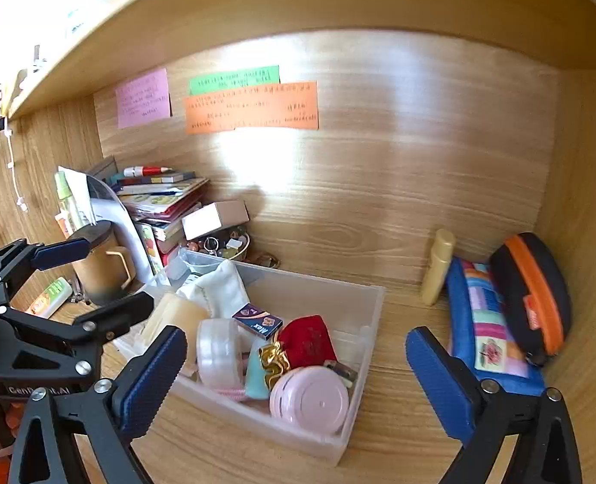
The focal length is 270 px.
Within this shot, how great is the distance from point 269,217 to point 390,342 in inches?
9.73

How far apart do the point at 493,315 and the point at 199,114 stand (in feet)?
1.521

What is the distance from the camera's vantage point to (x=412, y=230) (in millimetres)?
339

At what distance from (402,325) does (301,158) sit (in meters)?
0.253

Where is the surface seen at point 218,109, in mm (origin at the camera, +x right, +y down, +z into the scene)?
(-112, -192, 337)

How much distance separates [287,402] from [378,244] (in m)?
0.260

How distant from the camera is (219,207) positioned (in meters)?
0.345

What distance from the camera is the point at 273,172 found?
14.38 inches

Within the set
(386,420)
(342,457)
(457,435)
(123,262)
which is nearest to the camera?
(457,435)

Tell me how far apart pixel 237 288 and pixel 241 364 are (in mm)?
98

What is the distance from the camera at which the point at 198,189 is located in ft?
1.276

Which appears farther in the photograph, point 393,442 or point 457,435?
point 393,442

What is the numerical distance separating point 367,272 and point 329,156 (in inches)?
7.04

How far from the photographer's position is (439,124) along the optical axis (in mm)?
263

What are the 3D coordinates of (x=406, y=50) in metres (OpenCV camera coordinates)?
(0.124, -0.222, 0.228)

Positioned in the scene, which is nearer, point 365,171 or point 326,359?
point 326,359

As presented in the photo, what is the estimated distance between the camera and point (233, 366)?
0.187 metres

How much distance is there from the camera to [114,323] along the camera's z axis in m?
0.108

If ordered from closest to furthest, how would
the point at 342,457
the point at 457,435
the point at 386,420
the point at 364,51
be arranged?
the point at 457,435 → the point at 342,457 → the point at 386,420 → the point at 364,51

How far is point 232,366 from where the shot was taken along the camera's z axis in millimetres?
186

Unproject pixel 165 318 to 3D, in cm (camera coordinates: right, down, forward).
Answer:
(-12.0, 6.8, 21.4)

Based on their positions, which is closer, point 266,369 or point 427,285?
point 266,369

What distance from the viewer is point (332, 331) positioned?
0.301 meters
